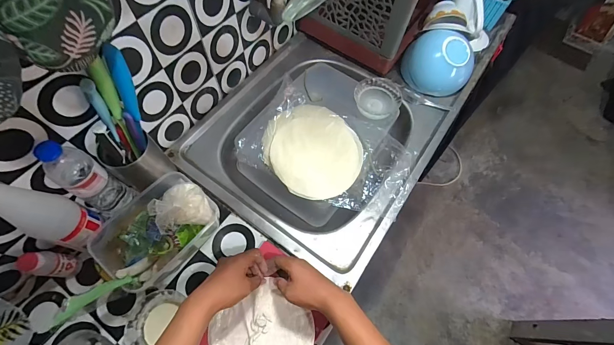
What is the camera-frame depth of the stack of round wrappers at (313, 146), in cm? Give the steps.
Edges: (263, 151), (363, 151)
Real span across the view ≈ 22.0 cm
Span in pixels = 363 - 263 = 100 px
Focal length ≈ 290 px
Depth = focal length × real span / span in pixels = 290 × 22.0 / 100 = 63.8 cm
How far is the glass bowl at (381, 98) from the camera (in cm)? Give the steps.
Edges: (353, 97), (402, 97)
Real span across the view ≈ 11.9 cm
Span in pixels = 402 - 353 = 49 px
Depth = focal length × real span / span in pixels = 290 × 11.9 / 49 = 70.4 cm
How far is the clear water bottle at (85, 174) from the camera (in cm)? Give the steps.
Edges: (36, 144), (124, 205)
Real span across the view ≈ 19.1 cm
Span in pixels = √((124 - 36)² + (205 - 144)²) = 107 px
Depth = focal length × real span / span in pixels = 290 × 19.1 / 107 = 51.8 cm
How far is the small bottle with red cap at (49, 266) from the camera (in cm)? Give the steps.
Edges: (16, 260), (82, 266)
Real span across the view ≈ 11.6 cm
Span in pixels = √((82 - 16)² + (266 - 260)²) = 66 px
Depth = focal length × real span / span in pixels = 290 × 11.6 / 66 = 51.0 cm
